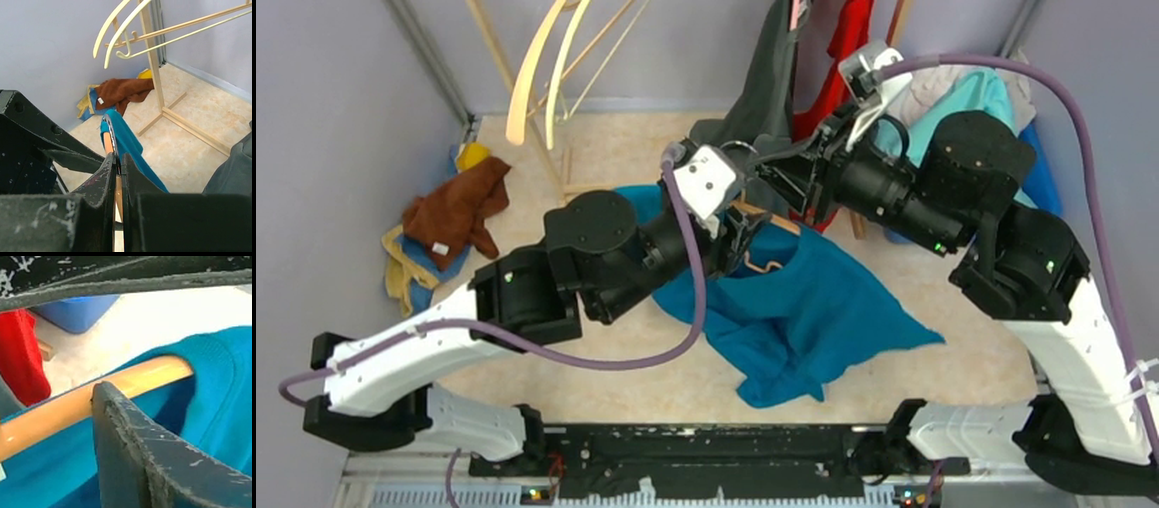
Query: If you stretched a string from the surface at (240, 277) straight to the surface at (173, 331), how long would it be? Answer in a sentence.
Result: A straight line from the surface at (240, 277) to the surface at (173, 331) would be 24.9 inches long.
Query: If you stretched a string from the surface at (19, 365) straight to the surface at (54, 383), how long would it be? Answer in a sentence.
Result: A straight line from the surface at (19, 365) to the surface at (54, 383) would be 11.3 inches long.
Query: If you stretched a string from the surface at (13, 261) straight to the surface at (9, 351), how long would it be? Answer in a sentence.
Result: A straight line from the surface at (13, 261) to the surface at (9, 351) would be 11.2 inches long.
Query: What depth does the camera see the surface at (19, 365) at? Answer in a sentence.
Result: Seen from the camera, the surface at (19, 365) lies at a depth of 15.4 inches.
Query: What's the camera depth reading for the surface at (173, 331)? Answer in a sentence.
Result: In camera coordinates, the surface at (173, 331) has a depth of 28.9 inches.
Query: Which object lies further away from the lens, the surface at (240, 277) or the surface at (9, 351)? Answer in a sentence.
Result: Of the surface at (240, 277) and the surface at (9, 351), the one farther from the camera is the surface at (9, 351).
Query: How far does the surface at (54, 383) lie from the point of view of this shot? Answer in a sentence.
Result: The distance between the lens and the surface at (54, 383) is 26.7 inches.
